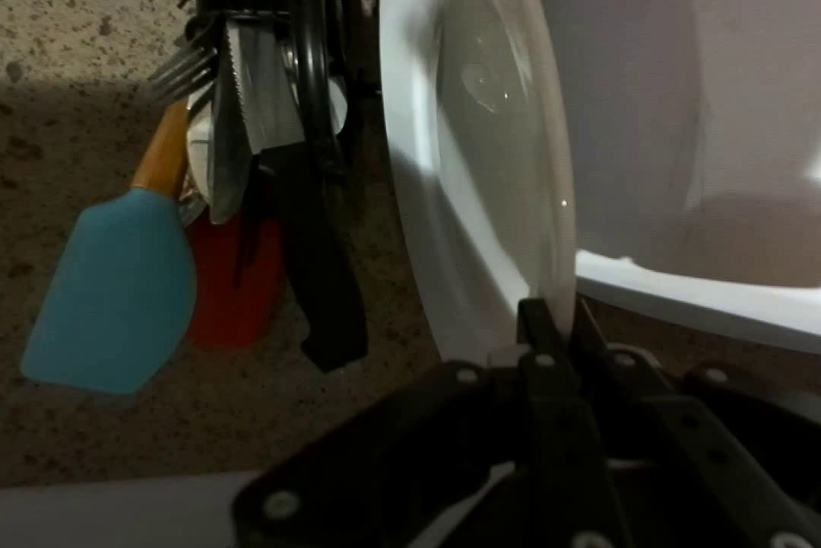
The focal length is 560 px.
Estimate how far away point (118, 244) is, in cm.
25.8
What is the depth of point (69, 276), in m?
0.25
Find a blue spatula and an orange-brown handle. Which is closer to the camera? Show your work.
Blue spatula: at (118, 307), depth: about 25.1 cm
Orange-brown handle: at (161, 170), depth: about 28.2 cm
Comparison: 25.1 < 28.2
Answer: blue spatula
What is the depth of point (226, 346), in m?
0.36
